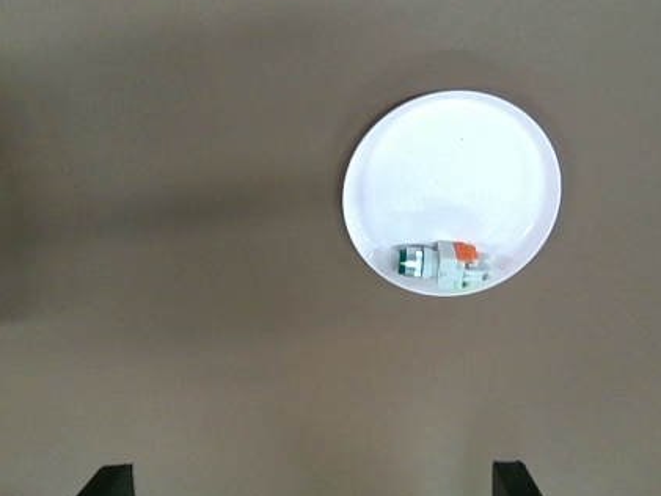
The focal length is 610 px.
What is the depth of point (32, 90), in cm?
49.6
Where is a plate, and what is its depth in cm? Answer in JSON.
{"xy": [456, 165], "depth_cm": 52.1}
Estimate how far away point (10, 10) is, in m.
0.470
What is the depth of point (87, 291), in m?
0.577
